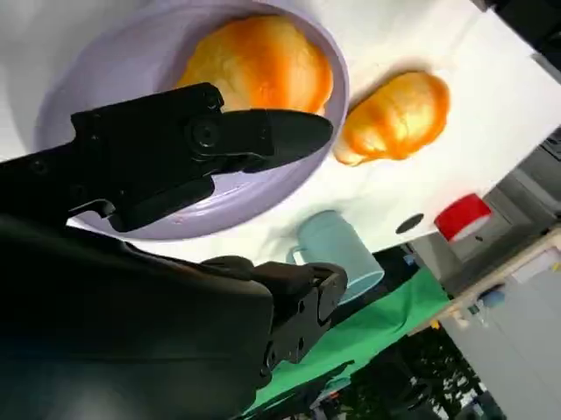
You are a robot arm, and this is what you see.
> Measure how far the spot at pixel column 453, row 165 and the spot at pixel column 487, row 304 are from each other. I need it in inches. A rough figure will do. Format: JSON
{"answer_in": 76}
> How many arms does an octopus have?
eight
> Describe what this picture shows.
A black robot gripper reaches over a white table where one bread roll sits in a round purple dish and another lies beside it, with a light blue mug nearby.
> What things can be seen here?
gripper, bread rolls, purple dish, light blue mug, red object, green cloth
> how far the spot at pixel column 206, row 243 from the spot at pixel column 304, row 24
I need it in inches. A rough figure will do. Format: JSON
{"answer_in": 9}
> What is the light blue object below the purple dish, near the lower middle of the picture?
a mug
> Quick check: how far is the bread near column 259, row 62 from the spot at pixel column 358, row 342? I need it in inches. A rough figure will do. Format: JSON
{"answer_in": 34}
